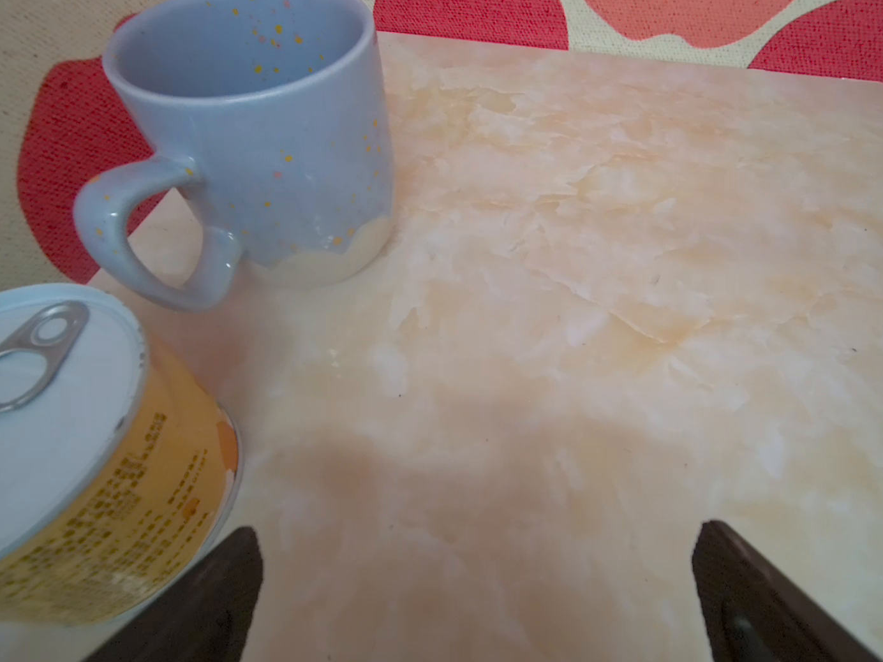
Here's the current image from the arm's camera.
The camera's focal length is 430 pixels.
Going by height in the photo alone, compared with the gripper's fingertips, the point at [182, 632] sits lower.
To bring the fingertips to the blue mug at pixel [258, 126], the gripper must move 6.6 centimetres left, 7.4 centimetres up and 7.9 centimetres forward.
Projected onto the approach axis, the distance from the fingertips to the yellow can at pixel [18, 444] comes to 1.4 centimetres.
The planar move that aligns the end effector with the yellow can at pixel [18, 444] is 10.7 centimetres left and 1.4 centimetres up.
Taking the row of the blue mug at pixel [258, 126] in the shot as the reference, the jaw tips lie below it.
